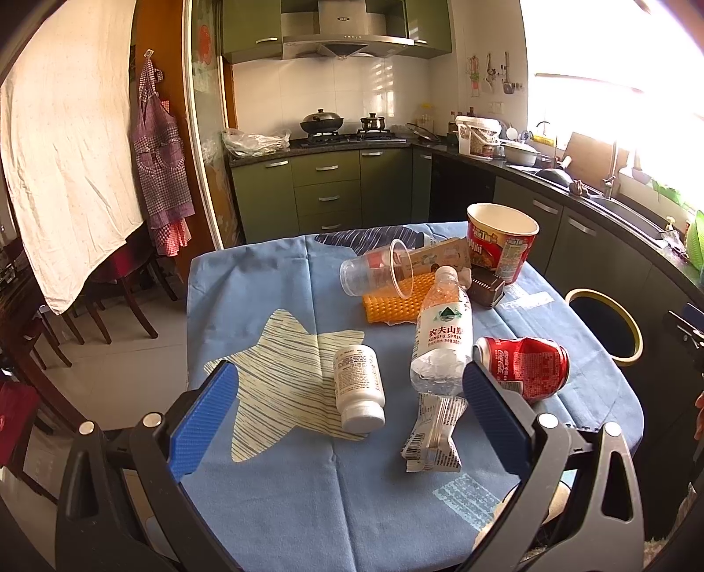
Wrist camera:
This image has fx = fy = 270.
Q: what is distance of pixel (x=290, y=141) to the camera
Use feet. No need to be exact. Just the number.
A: 6
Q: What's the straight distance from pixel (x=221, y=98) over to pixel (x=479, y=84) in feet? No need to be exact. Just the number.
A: 6
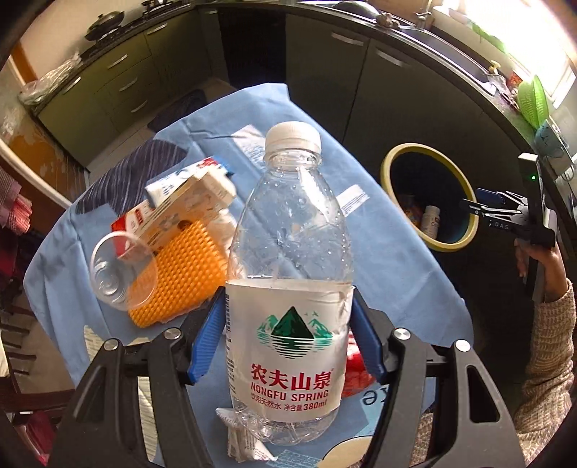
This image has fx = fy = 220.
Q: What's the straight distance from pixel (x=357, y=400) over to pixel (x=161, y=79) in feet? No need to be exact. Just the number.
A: 6
